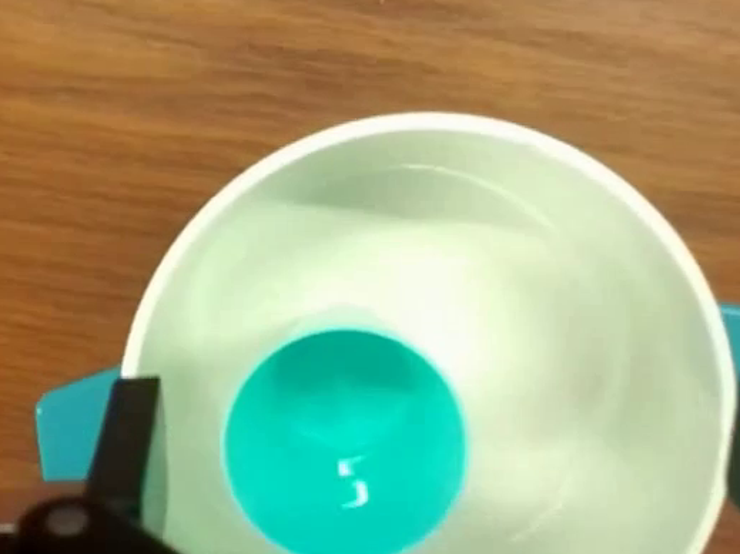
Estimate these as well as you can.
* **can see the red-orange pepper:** No.
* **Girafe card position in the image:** No Girafe card in this image.
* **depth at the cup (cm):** 22.9
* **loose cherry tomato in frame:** No.
